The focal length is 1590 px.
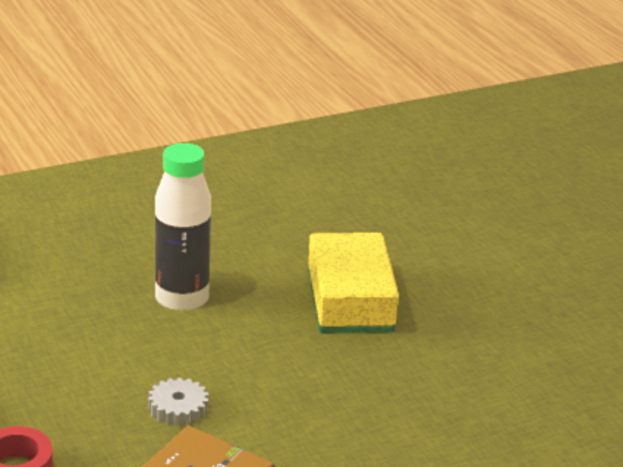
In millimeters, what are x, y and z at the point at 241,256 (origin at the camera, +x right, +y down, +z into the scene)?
(-57, 19, 1295)

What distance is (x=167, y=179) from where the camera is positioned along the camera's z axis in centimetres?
117.8

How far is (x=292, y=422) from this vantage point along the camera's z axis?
1116 mm

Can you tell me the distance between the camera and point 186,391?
1.122 m

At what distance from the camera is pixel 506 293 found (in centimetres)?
127.0

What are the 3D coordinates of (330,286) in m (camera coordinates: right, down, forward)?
(0.014, 0.040, 1.201)

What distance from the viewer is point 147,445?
108.6cm

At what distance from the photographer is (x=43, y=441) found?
3.457 ft

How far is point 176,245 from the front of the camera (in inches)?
47.05

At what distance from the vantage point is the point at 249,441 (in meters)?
1.096

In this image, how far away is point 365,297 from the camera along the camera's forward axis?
3.920 feet
